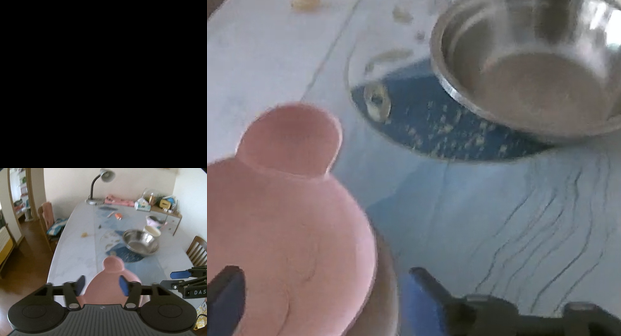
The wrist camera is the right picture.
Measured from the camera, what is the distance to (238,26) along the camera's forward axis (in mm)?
513

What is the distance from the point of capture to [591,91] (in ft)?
1.283

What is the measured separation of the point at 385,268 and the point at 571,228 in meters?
0.136

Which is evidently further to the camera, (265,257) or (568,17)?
(568,17)

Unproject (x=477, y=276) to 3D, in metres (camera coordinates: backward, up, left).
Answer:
(-0.302, -0.071, -0.043)

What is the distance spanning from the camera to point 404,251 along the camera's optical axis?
0.318 m

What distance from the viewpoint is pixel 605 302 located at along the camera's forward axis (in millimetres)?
280

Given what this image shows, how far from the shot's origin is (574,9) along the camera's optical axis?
15.71 inches

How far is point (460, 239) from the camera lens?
32.0 centimetres

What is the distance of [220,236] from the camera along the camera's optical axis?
298 mm

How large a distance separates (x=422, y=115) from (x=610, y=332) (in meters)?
0.322

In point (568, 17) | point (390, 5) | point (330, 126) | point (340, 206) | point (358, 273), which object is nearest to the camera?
point (358, 273)

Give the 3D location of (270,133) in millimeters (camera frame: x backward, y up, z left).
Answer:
(-317, 24, 100)

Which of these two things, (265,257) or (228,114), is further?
(228,114)

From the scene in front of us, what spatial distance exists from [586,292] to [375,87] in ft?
0.830

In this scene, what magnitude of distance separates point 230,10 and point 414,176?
0.357 m

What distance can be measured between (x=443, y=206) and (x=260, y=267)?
0.443 feet

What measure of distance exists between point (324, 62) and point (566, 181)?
0.257m

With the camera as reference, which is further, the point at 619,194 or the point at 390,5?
the point at 390,5

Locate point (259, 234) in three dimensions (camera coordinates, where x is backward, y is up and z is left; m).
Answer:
(-0.300, -0.045, 0.103)

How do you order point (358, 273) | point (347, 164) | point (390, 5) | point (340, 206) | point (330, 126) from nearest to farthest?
point (358, 273) < point (340, 206) < point (330, 126) < point (347, 164) < point (390, 5)

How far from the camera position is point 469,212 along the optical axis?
33.3cm

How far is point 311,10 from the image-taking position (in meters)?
0.512
